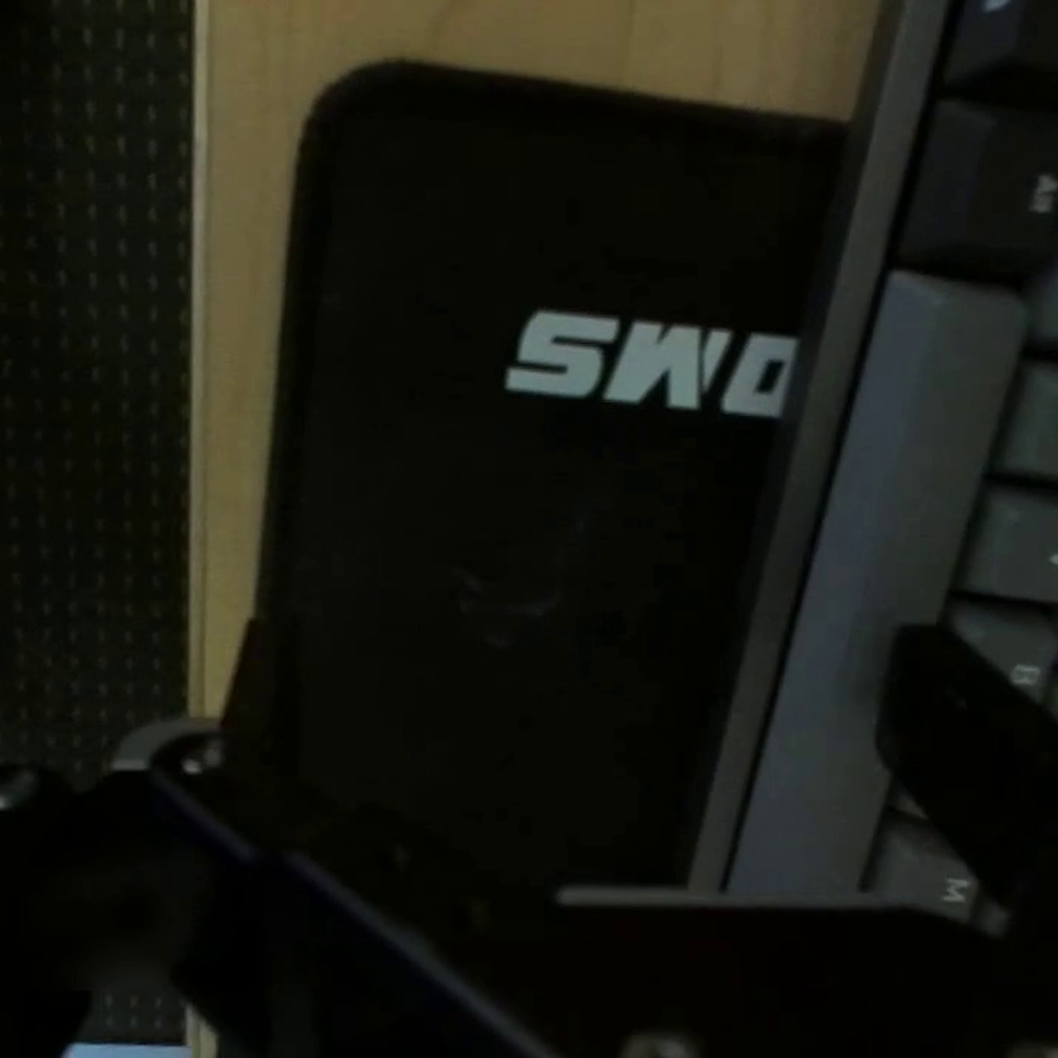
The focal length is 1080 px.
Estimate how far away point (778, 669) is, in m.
0.179
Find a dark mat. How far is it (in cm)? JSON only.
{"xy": [506, 515], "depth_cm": 18.9}
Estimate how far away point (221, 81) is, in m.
0.171
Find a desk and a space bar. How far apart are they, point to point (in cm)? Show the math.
Desk: at (241, 294), depth: about 18.0 cm
Space bar: at (879, 575), depth: about 16.6 cm
Offset in the image plane: about 11.1 cm
Depth offset = 18.0 - 16.6 = 1.4 cm
Total distance = sqrt(offset in the image plane^2 + depth offset^2) = sqrt(11.1^2 + 1.4^2) = 11.2 cm
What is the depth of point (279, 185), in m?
0.175
